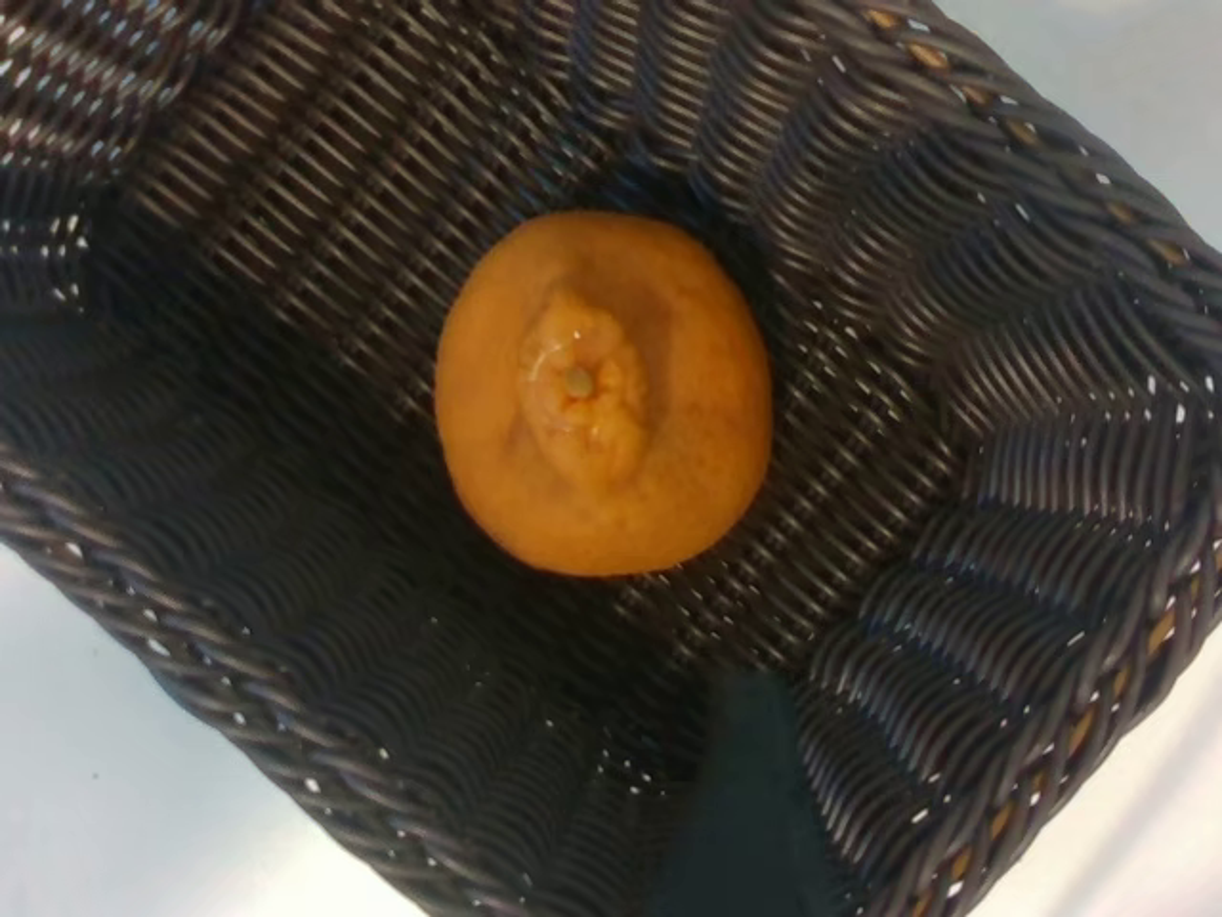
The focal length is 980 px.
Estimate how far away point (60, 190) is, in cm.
30.3
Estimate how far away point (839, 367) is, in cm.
31.4
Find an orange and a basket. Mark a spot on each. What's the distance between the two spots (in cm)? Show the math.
Orange: pixel (604, 386), depth ≈ 24.1 cm
Basket: pixel (256, 195), depth ≈ 31.9 cm
Offset across the image ≈ 13.1 cm
Depth offset = 31.9 - 24.1 = 7.8 cm
Distance = √(offset across the image² + depth offset²) = √(13.1² + 7.8²) = 15.2 cm
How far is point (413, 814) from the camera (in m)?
0.238
